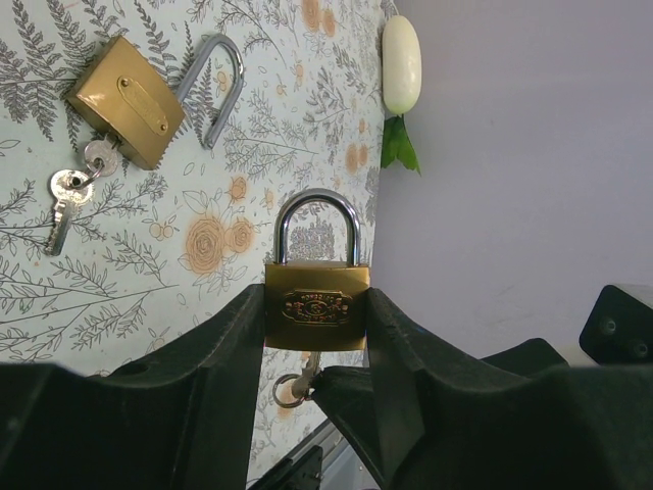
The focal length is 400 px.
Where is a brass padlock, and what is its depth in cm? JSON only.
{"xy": [313, 298], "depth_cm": 13.6}
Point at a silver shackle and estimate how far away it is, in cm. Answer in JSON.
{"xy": [307, 196], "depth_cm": 14.0}
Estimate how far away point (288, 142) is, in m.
0.382
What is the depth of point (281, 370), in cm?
7.5
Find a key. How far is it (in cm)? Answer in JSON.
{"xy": [71, 198], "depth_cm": 20.2}
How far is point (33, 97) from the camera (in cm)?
18.4
